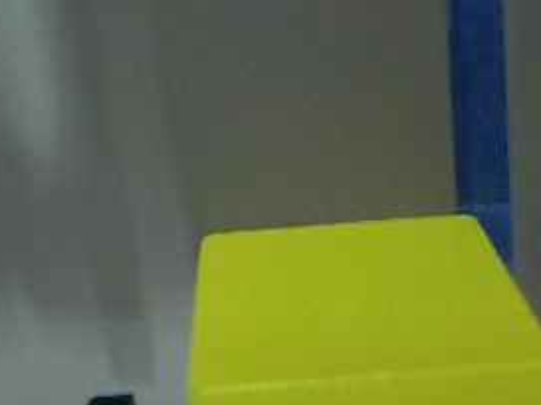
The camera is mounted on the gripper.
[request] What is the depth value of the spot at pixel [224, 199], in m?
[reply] 0.168m
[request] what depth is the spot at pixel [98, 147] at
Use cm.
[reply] 16.3cm
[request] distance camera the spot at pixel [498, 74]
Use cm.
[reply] 16.0cm
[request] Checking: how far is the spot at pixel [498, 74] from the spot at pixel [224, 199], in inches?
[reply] 2.1in
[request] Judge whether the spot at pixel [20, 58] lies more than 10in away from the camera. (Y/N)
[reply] N
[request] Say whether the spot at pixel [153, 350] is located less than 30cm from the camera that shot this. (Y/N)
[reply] Y
